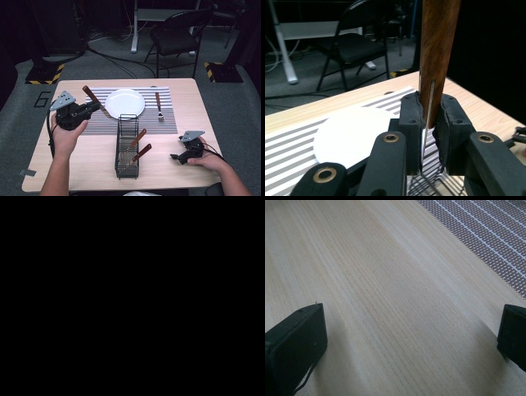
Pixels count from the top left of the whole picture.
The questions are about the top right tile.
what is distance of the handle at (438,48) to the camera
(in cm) 7.2 centimetres
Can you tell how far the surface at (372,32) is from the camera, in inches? 104.0 inches
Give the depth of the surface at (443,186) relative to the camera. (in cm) 34.7 centimetres
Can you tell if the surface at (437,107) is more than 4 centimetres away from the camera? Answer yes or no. Yes
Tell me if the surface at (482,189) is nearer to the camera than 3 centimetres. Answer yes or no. No
